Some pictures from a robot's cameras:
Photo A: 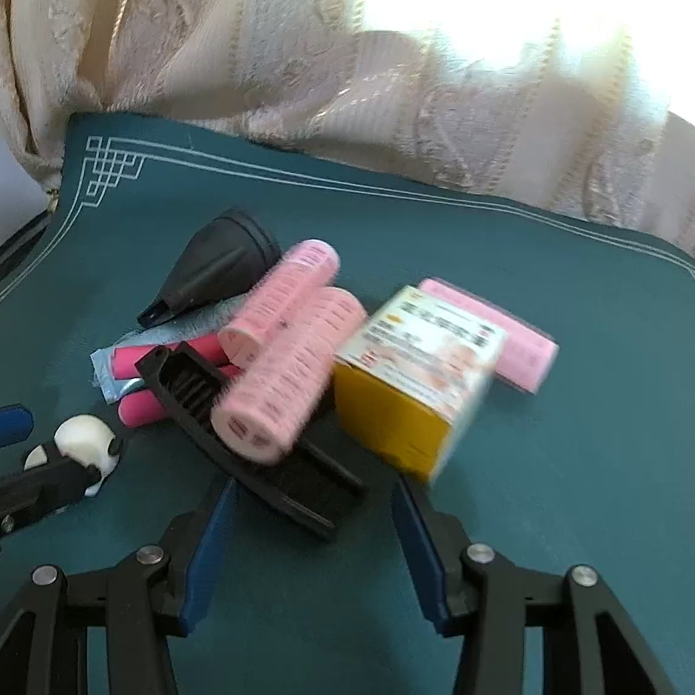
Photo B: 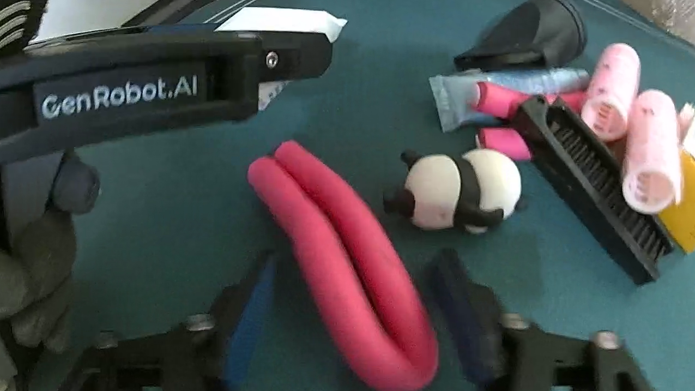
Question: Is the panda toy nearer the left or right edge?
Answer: Right

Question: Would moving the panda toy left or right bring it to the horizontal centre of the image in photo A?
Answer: Right

